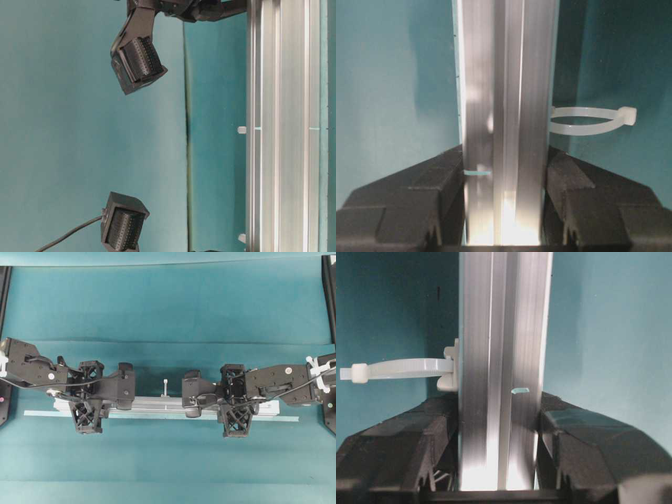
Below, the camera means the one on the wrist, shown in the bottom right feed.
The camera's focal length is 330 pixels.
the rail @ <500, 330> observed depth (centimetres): 11.1
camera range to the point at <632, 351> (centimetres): 17.0
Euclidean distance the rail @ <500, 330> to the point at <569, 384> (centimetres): 7.5
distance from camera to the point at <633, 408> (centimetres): 17.7
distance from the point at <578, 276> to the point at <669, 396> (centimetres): 8.0
